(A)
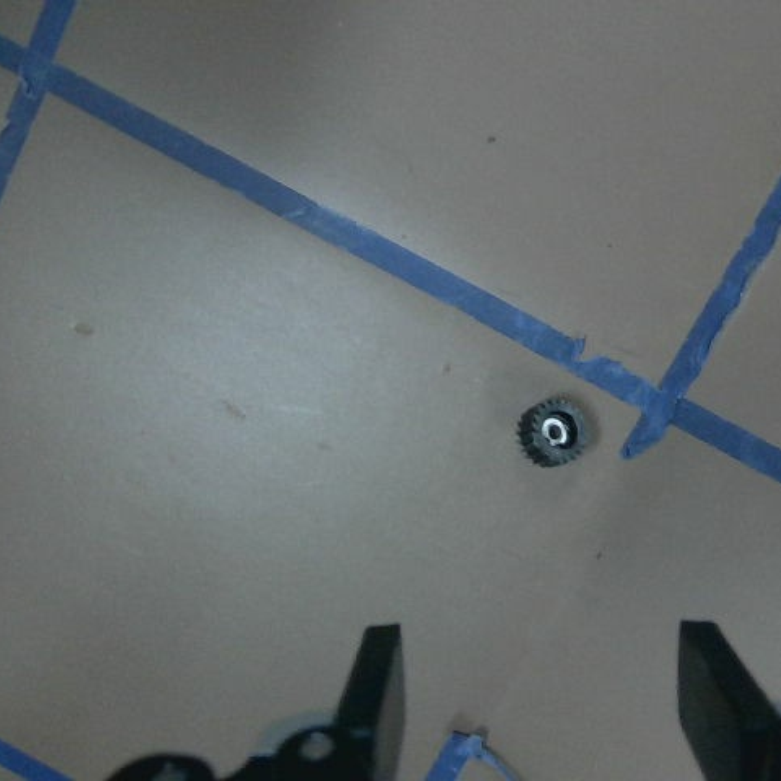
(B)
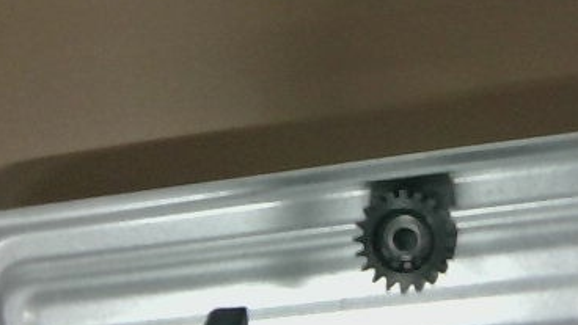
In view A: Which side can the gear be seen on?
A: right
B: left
A: right
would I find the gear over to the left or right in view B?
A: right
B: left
A: right
